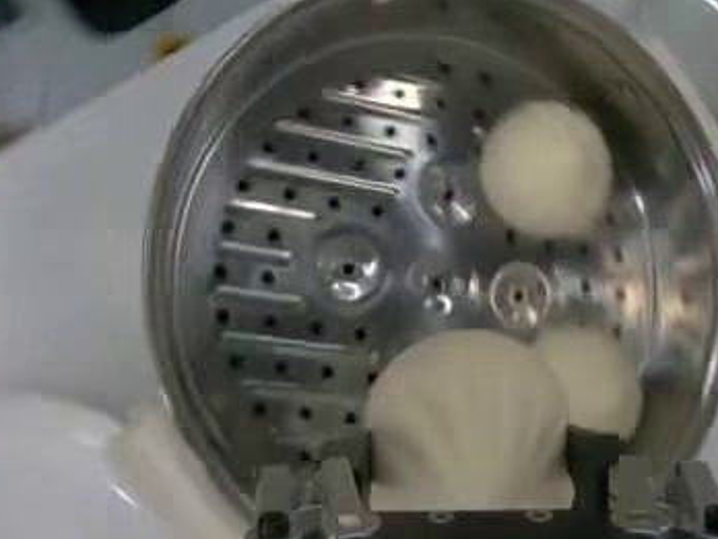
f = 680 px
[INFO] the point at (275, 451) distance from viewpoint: 37.0 centimetres
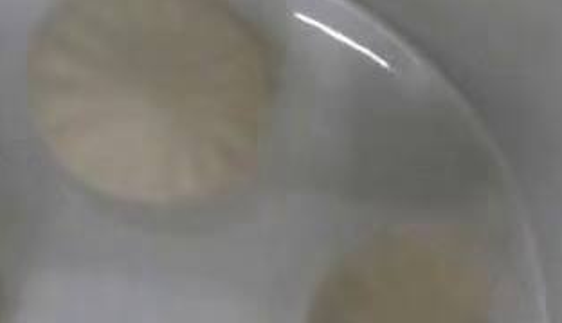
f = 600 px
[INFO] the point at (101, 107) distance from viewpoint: 22.9 centimetres
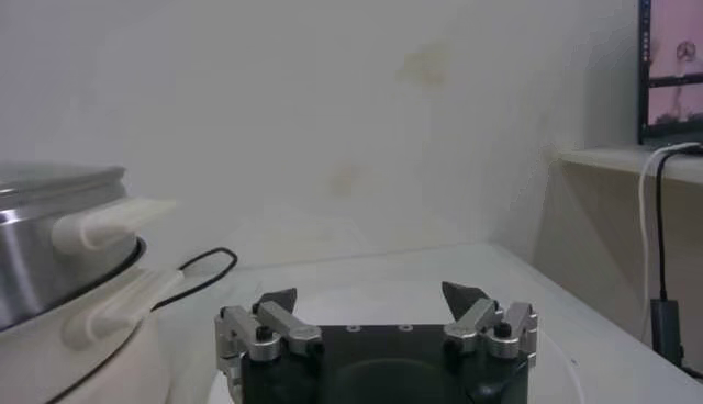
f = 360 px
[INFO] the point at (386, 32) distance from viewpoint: 58.4 centimetres
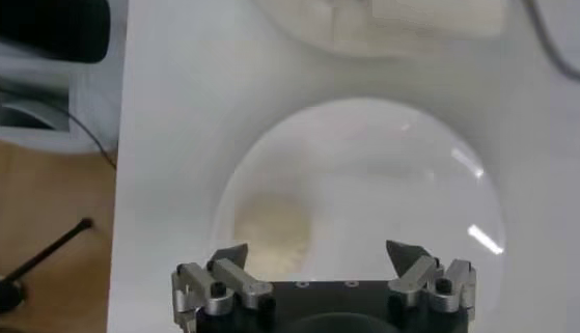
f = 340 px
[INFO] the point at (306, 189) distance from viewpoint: 36.6 centimetres
